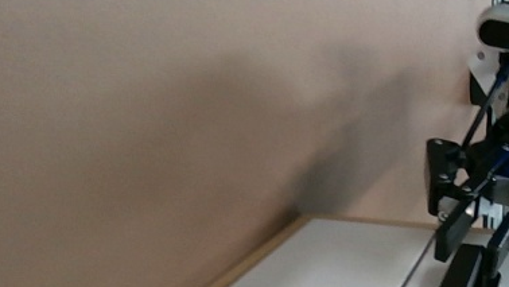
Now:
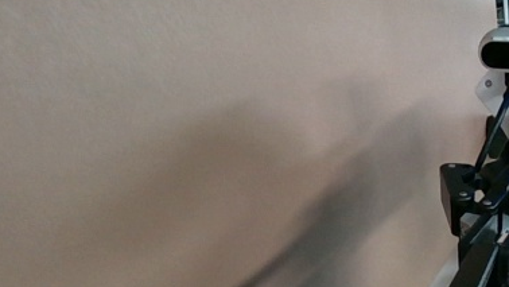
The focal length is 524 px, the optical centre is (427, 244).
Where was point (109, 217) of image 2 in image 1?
out of view
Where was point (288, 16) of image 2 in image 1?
out of view
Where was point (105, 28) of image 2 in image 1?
out of view
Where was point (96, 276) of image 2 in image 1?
[47, 31]
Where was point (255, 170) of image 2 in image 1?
out of view
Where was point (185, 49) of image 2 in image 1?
out of view
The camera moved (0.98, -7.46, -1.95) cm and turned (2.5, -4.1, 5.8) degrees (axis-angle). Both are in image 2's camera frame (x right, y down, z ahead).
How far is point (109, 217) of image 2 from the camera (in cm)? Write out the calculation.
In image 1: out of view, so can't triangulate
Depth by eye ≈ 24.4 cm
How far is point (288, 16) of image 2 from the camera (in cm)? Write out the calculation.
In image 1: out of view, so can't triangulate
Depth by eye ≈ 39.3 cm
